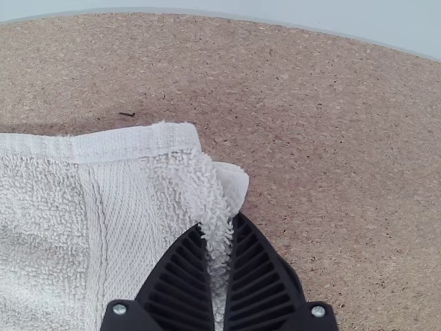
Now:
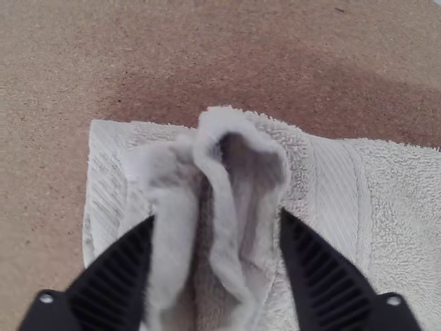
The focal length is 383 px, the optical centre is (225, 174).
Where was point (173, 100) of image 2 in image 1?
out of view
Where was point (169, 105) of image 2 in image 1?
out of view
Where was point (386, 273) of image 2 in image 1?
out of view
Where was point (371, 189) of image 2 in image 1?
out of view
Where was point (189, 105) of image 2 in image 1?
out of view
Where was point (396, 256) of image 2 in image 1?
out of view
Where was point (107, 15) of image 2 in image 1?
out of view
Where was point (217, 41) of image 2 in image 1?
out of view
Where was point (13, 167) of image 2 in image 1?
out of view
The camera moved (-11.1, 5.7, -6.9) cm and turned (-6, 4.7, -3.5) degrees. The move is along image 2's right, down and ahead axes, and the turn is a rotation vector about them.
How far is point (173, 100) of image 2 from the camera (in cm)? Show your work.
Match in image 1: out of view, so can't triangulate
Depth by eye ≈ 18.0 cm
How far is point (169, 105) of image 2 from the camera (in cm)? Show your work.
Match in image 1: out of view, so can't triangulate
Depth by eye ≈ 17.9 cm
